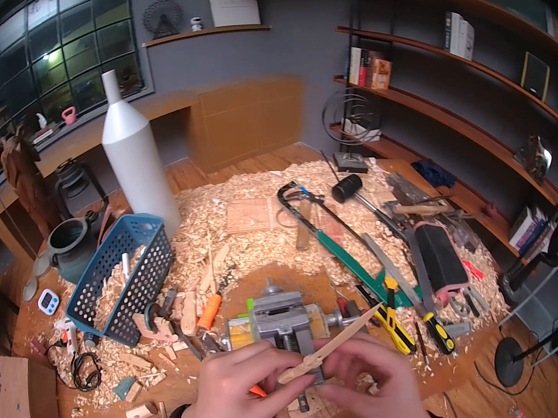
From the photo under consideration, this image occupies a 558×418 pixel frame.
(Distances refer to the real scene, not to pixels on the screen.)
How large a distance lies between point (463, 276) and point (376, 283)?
0.25 m

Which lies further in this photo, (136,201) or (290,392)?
(136,201)

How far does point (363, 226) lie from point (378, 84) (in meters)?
1.15

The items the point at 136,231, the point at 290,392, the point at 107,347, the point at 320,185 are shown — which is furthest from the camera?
the point at 320,185

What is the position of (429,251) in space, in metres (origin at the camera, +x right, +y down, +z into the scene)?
(0.370, 0.093, 0.487)

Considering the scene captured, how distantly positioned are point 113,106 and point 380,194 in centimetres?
74.7

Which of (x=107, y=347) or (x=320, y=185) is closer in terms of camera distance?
(x=107, y=347)

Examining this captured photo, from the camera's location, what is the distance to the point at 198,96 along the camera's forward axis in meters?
1.72

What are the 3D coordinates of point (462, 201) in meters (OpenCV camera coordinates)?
(0.984, -0.076, 0.992)

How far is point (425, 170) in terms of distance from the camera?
1190mm

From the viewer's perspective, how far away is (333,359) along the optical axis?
0.607 ft

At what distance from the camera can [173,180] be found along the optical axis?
2.08m

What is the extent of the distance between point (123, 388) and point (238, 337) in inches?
10.92

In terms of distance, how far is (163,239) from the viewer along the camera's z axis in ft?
1.54

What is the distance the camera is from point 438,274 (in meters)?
0.44

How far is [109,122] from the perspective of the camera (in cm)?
35.6

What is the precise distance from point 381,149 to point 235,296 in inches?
52.64

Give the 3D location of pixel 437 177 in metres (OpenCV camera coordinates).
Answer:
(0.915, -0.210, 1.137)

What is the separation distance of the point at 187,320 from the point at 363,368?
1.123 ft

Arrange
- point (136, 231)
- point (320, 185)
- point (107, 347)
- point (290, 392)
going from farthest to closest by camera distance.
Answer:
point (320, 185), point (136, 231), point (107, 347), point (290, 392)

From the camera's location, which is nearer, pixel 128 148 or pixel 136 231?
pixel 128 148

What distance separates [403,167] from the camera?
2.923ft

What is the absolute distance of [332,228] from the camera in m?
0.57
